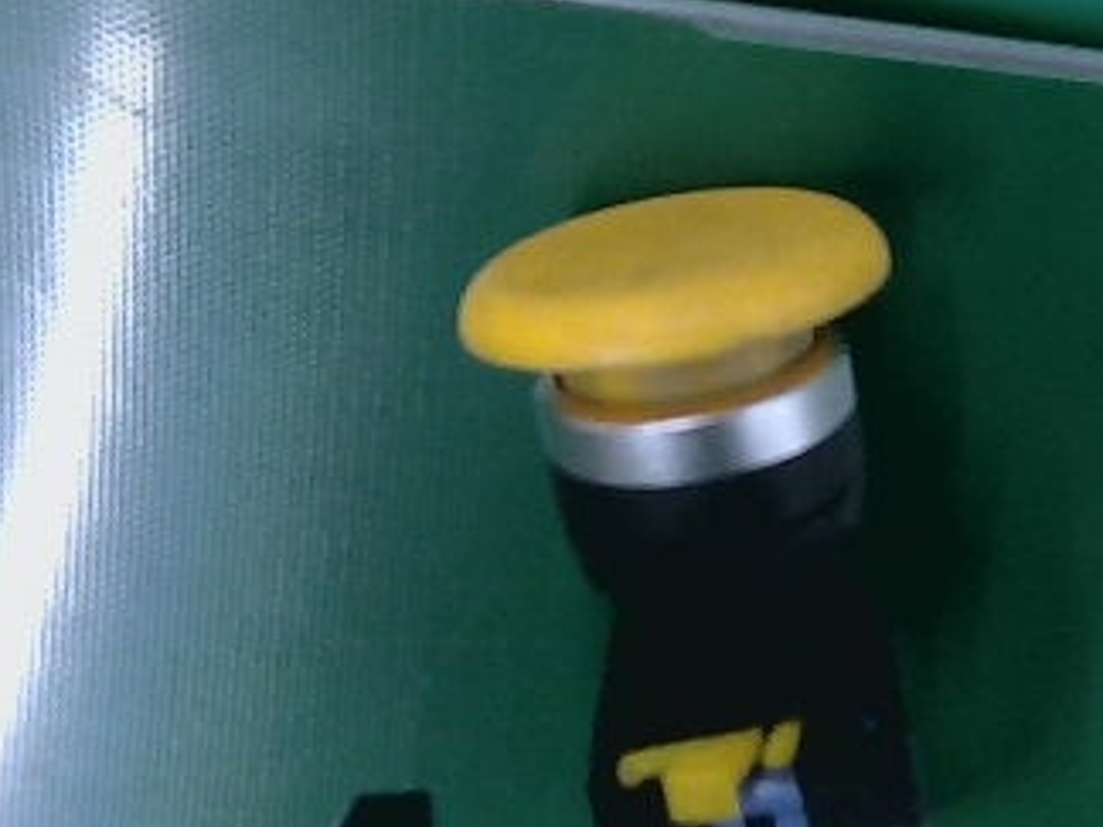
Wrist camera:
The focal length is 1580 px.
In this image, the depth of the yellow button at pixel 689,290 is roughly 14.2 cm.
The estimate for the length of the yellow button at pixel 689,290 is 4.1 cm.
